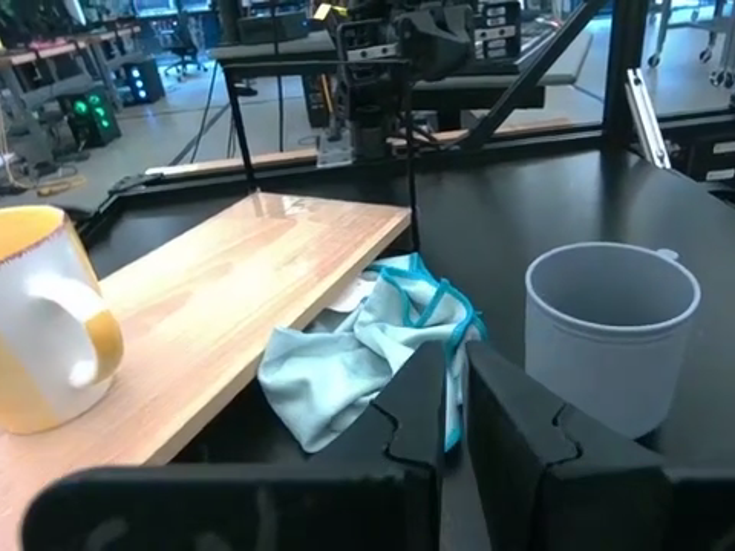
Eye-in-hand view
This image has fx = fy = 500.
Query: Checking: how far is the spot at (225,254) from my camera right now, in m?
Result: 0.456 m.
Query: For this photo, is the spot at (316,216) or the spot at (574,446) closer to the camera?
Result: The spot at (574,446).
Query: Kindly provide the distance between the spot at (486,384) and the spot at (574,446). [m]
Result: 0.023 m.
Query: In this picture, how far from the camera is the spot at (435,193), in m?
Result: 0.629 m.
Query: How far does the camera sit from the spot at (204,166), in m?
Result: 0.840 m.
Query: Need depth of the spot at (475,323) from the camera. [m]
Result: 0.332 m.
